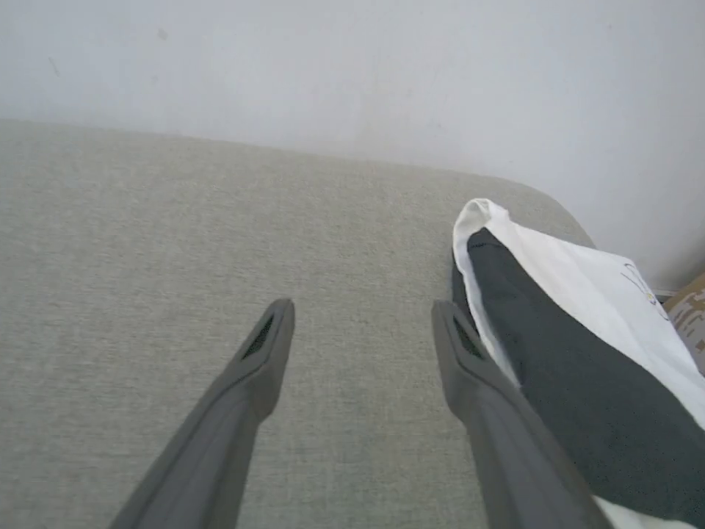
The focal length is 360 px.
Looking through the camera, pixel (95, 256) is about 20.4cm away.
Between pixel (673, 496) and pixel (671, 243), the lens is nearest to pixel (673, 496).
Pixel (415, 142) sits 46.3cm from the camera.
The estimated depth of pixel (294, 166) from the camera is 31.6cm.
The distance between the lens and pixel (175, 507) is 5.6cm.
